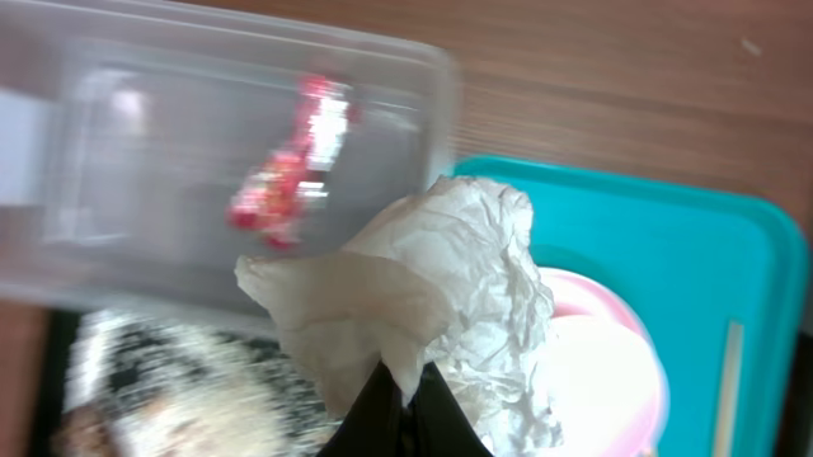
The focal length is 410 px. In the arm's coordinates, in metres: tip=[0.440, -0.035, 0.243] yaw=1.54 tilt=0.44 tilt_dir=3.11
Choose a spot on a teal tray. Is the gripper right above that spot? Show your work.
Teal tray: pixel (695, 251)
Where the gripper would land: (406, 266)
Offset right in the picture ≈ 0.243 m
Offset up in the picture ≈ 0.013 m
Picture right, in the arm's axes = (cos(yaw), sin(yaw)) = (cos(1.54), sin(1.54)) = (0.031, 1.000)
Picture up, in the arm's axes = (-sin(yaw), cos(yaw)) = (-1.000, 0.031)
Move = offset right × picture right + offset up × picture up = 0.243 × (0.031, 1.000) + 0.013 × (-1.000, 0.031) = (-0.005, 0.243) m
New position = tip + move = (0.440, -0.035) + (-0.005, 0.243) = (0.435, 0.208) m
Distance to move = √((-0.005)² + 0.243²) = 0.243 m
Lined up (within 0.02 m)? 0.243 ≥ 0.02, so no
